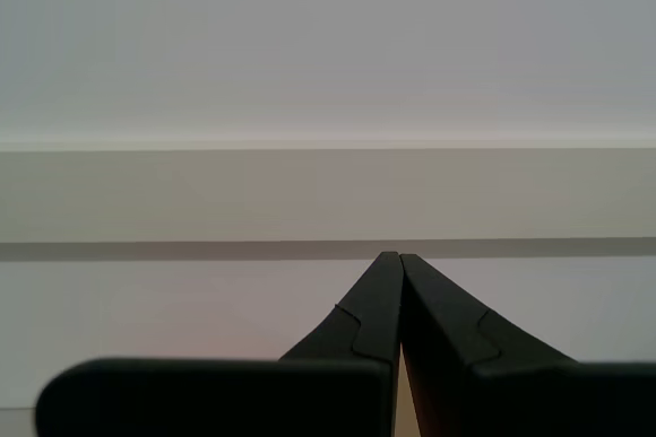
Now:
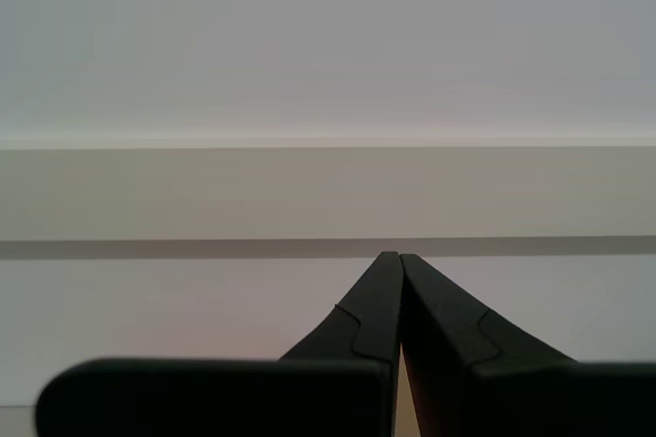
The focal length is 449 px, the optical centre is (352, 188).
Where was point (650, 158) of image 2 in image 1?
out of view
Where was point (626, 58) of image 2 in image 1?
out of view
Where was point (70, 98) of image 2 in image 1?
out of view
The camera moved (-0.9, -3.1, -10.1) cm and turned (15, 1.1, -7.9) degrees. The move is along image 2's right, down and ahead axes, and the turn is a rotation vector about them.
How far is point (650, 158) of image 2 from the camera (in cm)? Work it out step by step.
Match in image 1: out of view, so can't triangulate
Depth by eye ≈ 34.0 cm
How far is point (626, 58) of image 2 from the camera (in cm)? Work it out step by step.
Match in image 1: out of view, so can't triangulate
Depth by eye ≈ 30.9 cm
